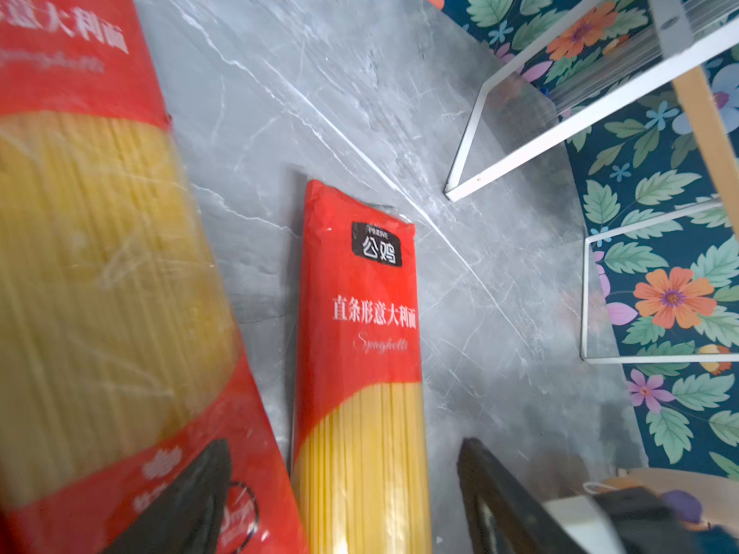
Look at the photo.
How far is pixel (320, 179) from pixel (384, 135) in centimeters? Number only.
8.6
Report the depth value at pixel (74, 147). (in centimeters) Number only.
10.3
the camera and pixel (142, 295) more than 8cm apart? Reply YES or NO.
YES
